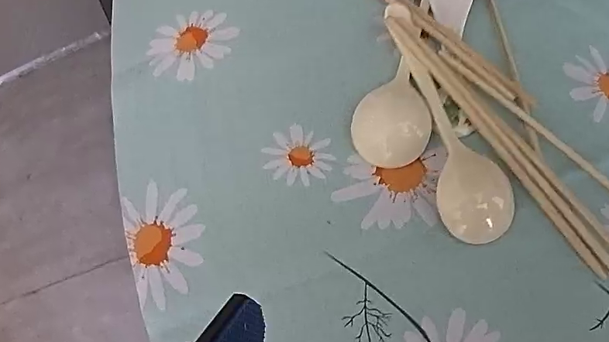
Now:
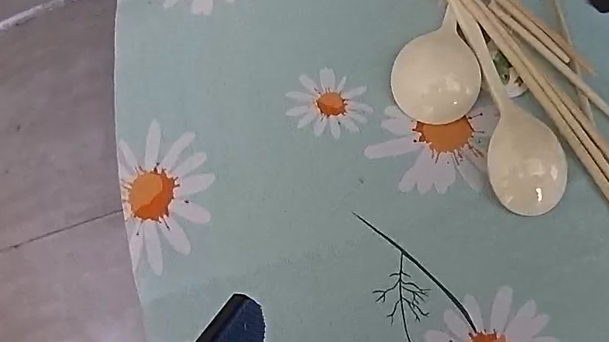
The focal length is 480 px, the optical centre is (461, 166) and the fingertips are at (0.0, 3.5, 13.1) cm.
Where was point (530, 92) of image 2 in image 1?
[478, 131]
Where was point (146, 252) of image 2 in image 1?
[151, 293]
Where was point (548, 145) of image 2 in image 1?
[495, 179]
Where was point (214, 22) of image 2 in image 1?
[196, 87]
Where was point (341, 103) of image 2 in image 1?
[309, 155]
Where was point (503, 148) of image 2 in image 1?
[453, 185]
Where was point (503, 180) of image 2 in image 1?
[454, 213]
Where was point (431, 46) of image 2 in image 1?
[386, 97]
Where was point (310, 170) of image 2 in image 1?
[285, 215]
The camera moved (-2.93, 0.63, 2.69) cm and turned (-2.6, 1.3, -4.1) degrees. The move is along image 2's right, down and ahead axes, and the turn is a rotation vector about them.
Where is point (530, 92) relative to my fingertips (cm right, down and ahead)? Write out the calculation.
Match in image 1: (478, 131)
Lens distortion: small
With the camera's turn undone = (478, 131) rotated by (2.6, -1.3, 4.1) degrees = (470, 110)
Disparity in x = 470 − 530 = -60 px
Pixels from centre = 470 − 461 = 9 px
Depth = (focal length × move right − pixels from centre × move ahead) / disparity = (480 × (-2.93) − 9 × 2.69) / (-60) = (-1406.4 − 24.21) / (-60) = -1430.61 / (-60) = 23.8 cm
Right of the camera = (x − centre x) × depth / focal length = (530 − 461) × 23.8 / 480 = 3.4 cm
Down from the camera = (y − centre y) × depth / focal length = (92 − 166) × 23.8 / 480 = -3.7 cm
From the fingertips = (right, down, depth) − fingertips = (3.4, -3.7, 23.8) − (0.0, 3.5, 13.1) = (3.4, -7.2, 10.7) cm
Would the fingertips close on that exact spot? no
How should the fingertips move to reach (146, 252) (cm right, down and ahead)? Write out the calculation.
Match in image 1: (151, 293)
Lens distortion: too large to triangulate
Depth by eye ≈ 16.3 cm
Right of the camera ≈ -12.9 cm
Down from the camera ≈ 3.5 cm
From the fingertips = (right, down, depth) − fingertips = (-12.9, 3.5, 16.3) − (0.0, 3.5, 13.1) = (-12.9, 0.0, 3.2) cm
Would the fingertips close on that exact spot? no
